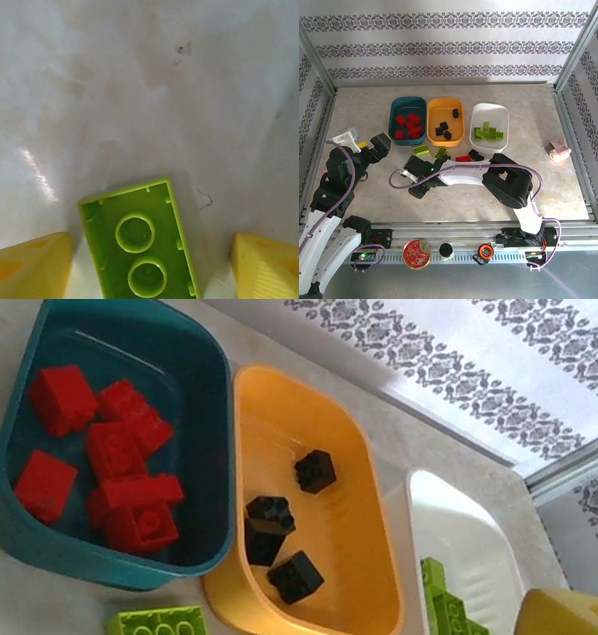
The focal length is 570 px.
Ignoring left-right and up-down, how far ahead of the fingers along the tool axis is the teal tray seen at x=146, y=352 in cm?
41.4

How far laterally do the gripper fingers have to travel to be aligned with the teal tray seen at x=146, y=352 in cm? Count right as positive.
-7.9

